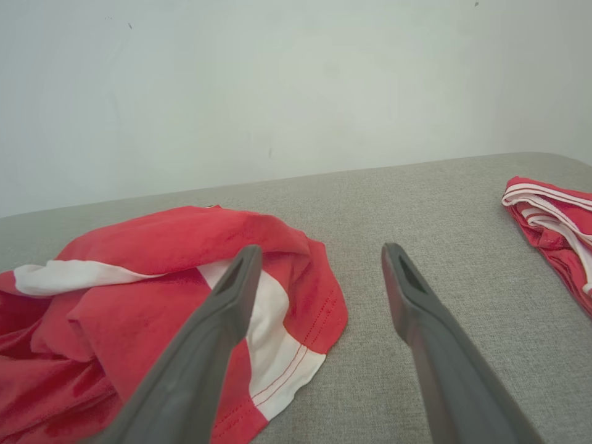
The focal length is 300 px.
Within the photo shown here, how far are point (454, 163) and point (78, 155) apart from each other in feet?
2.329

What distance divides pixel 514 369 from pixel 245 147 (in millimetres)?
573

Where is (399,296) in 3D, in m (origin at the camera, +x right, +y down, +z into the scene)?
(0.030, 0.021, 0.083)

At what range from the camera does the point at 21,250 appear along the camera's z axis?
364 mm

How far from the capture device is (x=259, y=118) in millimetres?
599

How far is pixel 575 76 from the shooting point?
1.621 ft

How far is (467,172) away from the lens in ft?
1.219

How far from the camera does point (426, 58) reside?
1.704ft

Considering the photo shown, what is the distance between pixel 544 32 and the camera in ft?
1.555

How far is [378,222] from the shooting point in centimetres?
29.0

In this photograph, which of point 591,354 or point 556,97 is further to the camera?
point 556,97

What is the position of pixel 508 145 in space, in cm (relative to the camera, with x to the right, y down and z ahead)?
(41.9, -15.4, 56.2)

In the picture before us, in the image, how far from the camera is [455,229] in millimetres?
259

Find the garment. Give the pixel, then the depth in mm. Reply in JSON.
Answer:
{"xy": [141, 308], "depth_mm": 163}

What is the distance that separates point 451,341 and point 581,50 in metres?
0.699

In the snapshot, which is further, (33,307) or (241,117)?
(241,117)

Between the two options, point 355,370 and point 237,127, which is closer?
point 355,370

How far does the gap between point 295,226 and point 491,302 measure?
18.9cm
